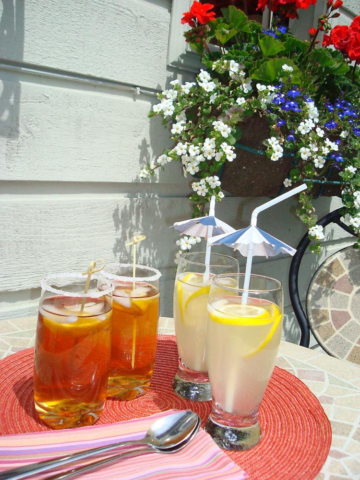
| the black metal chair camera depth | 131.4 cm |
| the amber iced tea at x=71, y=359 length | 11.1 cm |
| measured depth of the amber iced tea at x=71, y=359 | 58.0 cm |
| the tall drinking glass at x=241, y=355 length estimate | 15.1 cm |
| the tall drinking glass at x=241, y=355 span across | 6.0 cm |
